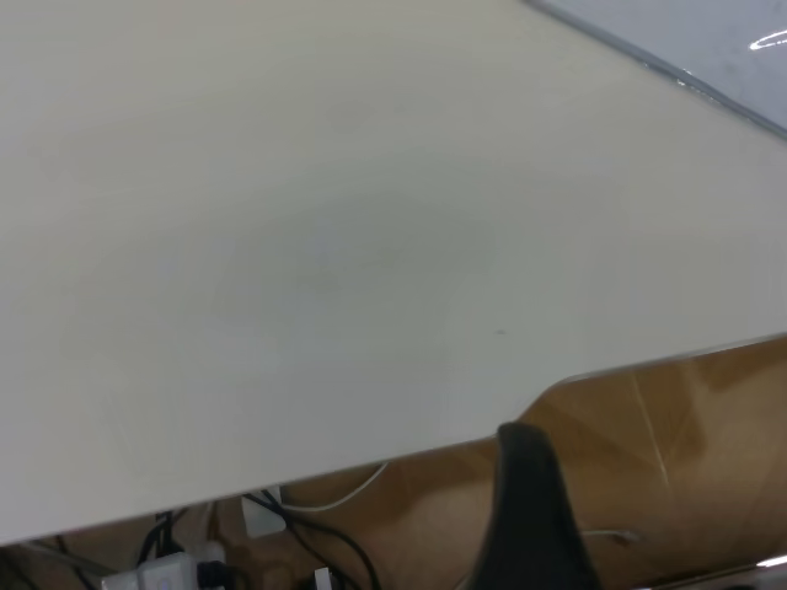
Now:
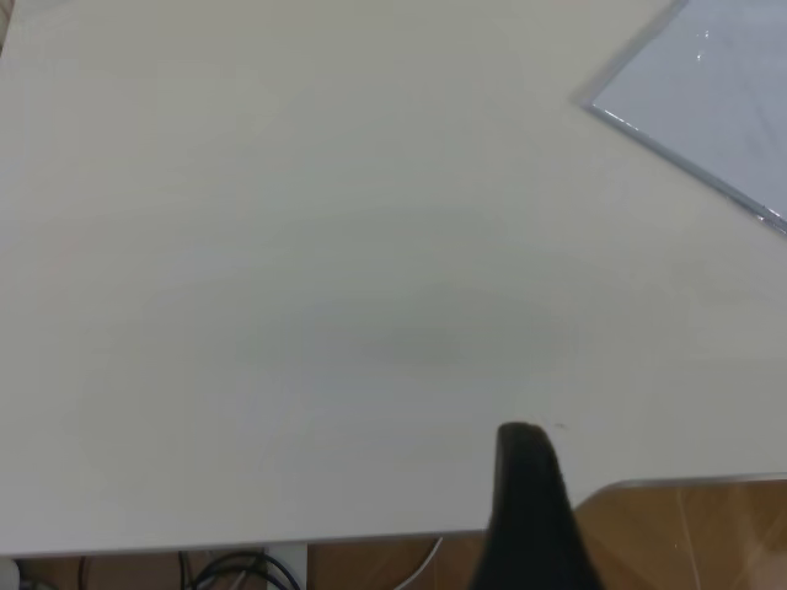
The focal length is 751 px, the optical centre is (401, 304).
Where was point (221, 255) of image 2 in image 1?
[119, 202]
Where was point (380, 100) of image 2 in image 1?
out of view
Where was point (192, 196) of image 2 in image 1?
[74, 139]
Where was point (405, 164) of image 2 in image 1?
[304, 71]
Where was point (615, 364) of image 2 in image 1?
[550, 260]
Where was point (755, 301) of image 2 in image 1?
[683, 173]
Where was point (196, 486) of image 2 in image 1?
[138, 452]
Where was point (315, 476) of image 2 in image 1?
[261, 422]
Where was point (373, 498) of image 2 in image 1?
[324, 434]
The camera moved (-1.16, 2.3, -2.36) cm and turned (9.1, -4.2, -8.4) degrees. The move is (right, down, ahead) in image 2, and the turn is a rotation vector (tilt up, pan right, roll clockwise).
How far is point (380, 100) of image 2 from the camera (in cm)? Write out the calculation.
Match in image 1: out of view, so can't triangulate
Depth by eye ≈ 55.5 cm
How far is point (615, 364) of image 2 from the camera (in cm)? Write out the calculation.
Match in image 1: (550, 260)
Lens distortion: small
With the camera's turn undone = (550, 260) rotated by (-9.1, 4.2, 8.4) degrees = (605, 406)
Shift in y = 406 - 364 = 42 px
Pixels from centre = 406 - 304 = 102 px
Depth = (focal length × move down - pixels from centre × move ahead) / shift = (751 × 2.3 - 102 × (-2.36)) / 42 = (1727.3 - (-240.72)) / 42 = 1968.02 / 42 = 46.9 cm
